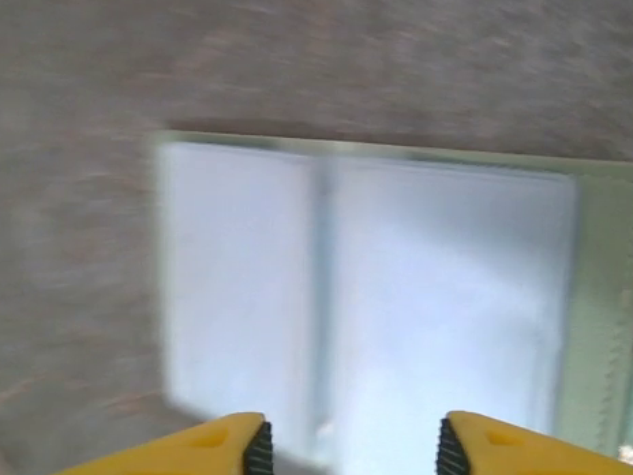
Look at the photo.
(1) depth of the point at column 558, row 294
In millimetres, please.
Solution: 115 millimetres
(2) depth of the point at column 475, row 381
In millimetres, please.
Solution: 130 millimetres
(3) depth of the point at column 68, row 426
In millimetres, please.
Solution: 278 millimetres
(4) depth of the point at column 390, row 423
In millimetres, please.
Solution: 148 millimetres
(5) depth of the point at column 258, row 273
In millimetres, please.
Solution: 170 millimetres
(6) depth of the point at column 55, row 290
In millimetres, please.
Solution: 263 millimetres
